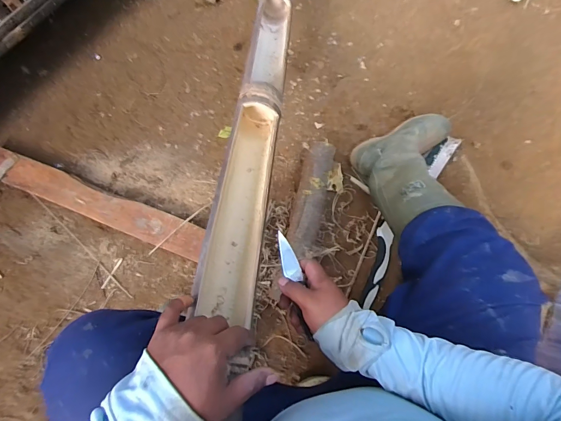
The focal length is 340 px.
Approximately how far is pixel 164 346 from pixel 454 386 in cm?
29.7

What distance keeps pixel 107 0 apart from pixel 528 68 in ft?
4.369

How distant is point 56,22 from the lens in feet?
3.336

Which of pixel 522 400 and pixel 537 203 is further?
pixel 537 203

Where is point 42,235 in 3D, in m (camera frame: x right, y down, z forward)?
(-0.611, 0.065, 0.826)

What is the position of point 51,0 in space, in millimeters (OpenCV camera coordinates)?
(-561, -513, 791)

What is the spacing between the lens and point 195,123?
0.952 m

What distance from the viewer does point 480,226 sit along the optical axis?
615 mm

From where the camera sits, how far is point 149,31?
103.2 cm

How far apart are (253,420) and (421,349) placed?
0.235 metres

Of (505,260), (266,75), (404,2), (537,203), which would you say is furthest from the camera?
(404,2)

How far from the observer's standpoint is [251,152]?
0.620 meters

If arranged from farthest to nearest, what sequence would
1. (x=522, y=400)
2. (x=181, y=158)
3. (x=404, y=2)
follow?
(x=404, y=2)
(x=181, y=158)
(x=522, y=400)

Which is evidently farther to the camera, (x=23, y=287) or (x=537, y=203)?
(x=537, y=203)

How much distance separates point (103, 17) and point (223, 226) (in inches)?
37.10

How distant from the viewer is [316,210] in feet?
2.753

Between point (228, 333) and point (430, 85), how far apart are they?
1024 millimetres

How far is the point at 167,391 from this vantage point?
293mm

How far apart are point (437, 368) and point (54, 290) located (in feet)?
2.774

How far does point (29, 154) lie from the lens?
895 millimetres

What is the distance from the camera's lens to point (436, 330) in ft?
1.694

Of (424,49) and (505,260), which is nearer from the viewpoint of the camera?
(505,260)

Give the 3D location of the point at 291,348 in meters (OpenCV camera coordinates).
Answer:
(0.024, 0.332, 0.817)
